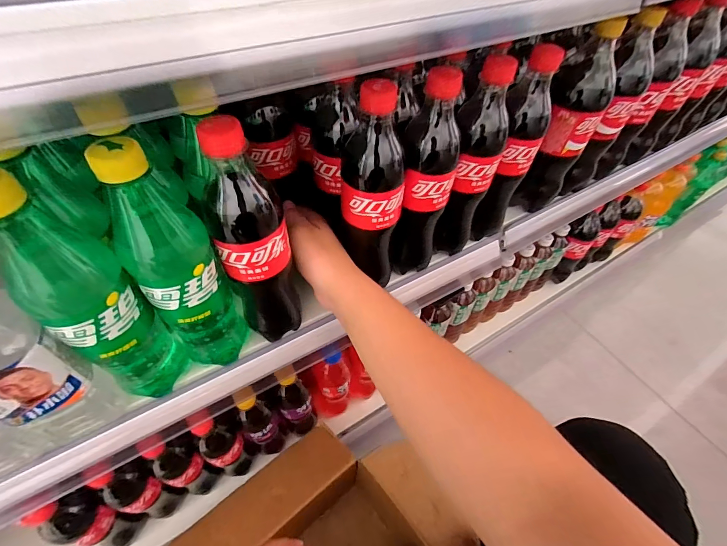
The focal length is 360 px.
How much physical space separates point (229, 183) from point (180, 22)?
0.375 feet

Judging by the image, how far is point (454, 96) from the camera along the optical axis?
306 mm

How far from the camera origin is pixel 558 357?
3.426 ft

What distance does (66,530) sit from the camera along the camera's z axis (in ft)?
1.473

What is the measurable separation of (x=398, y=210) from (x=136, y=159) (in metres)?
0.222

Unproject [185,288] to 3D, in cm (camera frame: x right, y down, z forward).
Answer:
(-13.5, 1.2, 26.9)

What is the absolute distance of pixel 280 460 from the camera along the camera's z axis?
0.633m

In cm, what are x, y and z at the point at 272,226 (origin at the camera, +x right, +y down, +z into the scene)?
(-7.4, -3.8, 29.1)

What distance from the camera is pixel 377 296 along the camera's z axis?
0.338 m

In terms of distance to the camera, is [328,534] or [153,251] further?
[328,534]

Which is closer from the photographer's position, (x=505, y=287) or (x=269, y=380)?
(x=269, y=380)

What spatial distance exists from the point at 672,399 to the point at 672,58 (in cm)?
81.5

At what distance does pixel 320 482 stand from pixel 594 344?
845 millimetres

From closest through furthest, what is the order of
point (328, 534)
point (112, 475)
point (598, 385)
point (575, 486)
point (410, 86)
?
point (575, 486) → point (410, 86) → point (112, 475) → point (328, 534) → point (598, 385)

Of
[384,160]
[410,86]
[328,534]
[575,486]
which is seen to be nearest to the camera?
[575,486]

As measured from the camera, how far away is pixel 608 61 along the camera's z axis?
398 millimetres

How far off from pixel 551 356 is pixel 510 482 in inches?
36.05

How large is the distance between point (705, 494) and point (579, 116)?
3.424 ft

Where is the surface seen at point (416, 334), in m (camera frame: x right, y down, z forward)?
(0.048, 0.056, 0.325)

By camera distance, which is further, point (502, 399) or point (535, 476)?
point (502, 399)

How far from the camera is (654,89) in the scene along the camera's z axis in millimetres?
493

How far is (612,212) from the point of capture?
2.710ft

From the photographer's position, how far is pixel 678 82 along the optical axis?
504 millimetres
